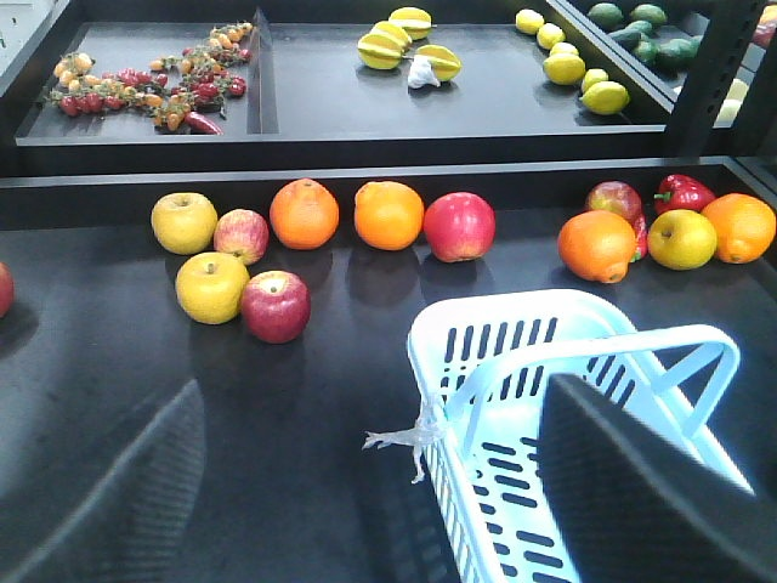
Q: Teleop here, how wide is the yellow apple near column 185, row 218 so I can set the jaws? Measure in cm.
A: 7.6cm
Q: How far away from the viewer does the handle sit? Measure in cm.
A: 36.7cm
